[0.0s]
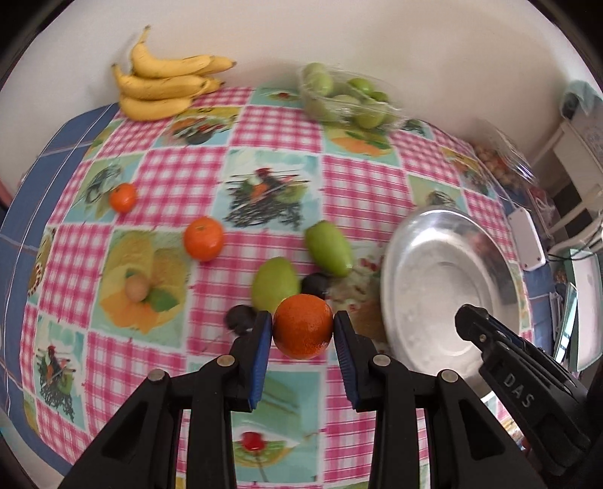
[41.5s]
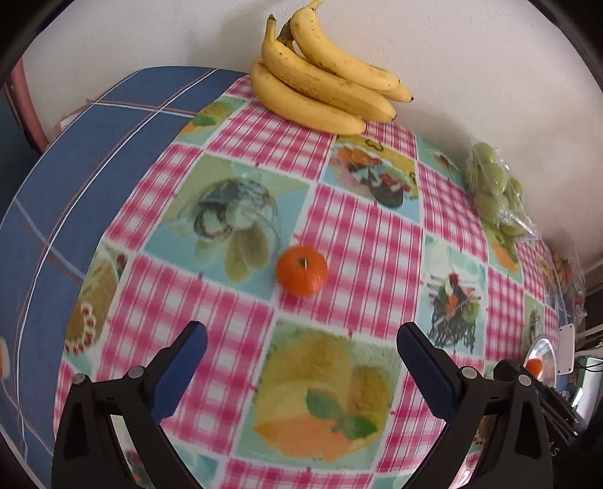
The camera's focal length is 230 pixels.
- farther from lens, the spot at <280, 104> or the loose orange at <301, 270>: The spot at <280, 104>
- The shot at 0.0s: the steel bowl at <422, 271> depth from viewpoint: 23.6 cm
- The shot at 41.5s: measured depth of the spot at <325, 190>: 21.4 cm
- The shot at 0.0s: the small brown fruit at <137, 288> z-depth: 16.9 cm
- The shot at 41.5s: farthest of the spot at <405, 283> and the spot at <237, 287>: The spot at <405, 283>
